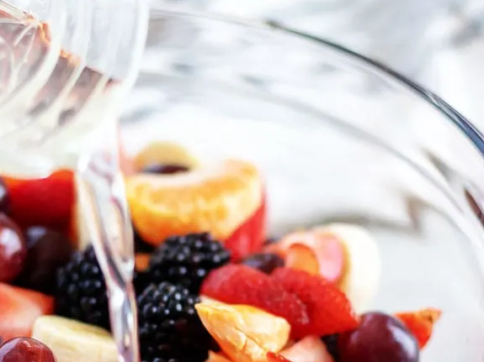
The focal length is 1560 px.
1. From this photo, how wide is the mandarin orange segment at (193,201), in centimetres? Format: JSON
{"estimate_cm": 1.8}
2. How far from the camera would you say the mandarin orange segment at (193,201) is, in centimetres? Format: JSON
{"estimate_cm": 46.4}
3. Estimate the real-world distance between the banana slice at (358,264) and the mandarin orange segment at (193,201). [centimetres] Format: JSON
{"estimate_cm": 5.3}
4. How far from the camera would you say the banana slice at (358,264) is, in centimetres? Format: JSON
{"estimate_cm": 46.5}
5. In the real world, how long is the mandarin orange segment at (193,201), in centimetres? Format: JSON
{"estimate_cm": 3.9}
